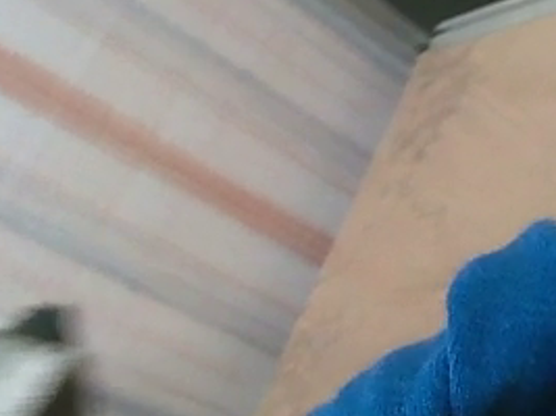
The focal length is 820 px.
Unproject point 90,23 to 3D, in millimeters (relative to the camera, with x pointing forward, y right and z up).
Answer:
(796, -171, 171)

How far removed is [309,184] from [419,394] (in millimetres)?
808

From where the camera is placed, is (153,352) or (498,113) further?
(153,352)

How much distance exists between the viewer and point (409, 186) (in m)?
0.746

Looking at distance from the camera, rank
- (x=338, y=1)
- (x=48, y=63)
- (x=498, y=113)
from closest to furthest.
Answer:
1. (x=498, y=113)
2. (x=48, y=63)
3. (x=338, y=1)

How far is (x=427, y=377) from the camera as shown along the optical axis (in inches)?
2.97

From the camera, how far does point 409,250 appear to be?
0.690 metres

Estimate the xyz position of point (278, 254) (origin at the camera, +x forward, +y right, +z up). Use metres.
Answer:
(0.867, 0.002, -0.049)

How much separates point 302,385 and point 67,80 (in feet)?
1.155

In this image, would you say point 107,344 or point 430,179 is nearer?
point 430,179

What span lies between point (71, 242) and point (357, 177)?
305mm

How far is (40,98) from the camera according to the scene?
77.9 centimetres

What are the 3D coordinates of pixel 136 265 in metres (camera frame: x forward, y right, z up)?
(0.810, -0.132, -0.055)

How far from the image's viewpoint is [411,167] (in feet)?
2.488

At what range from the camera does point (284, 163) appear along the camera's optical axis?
870mm

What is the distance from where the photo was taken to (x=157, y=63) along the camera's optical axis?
2.686 ft

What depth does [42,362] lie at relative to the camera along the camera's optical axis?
0.151 metres

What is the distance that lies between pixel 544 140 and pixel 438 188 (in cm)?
12.2

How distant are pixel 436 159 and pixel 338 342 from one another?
185mm

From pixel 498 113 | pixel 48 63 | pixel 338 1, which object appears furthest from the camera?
pixel 338 1

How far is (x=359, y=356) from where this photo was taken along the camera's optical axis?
676mm

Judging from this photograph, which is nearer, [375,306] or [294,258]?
[375,306]

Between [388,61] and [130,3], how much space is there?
0.284m
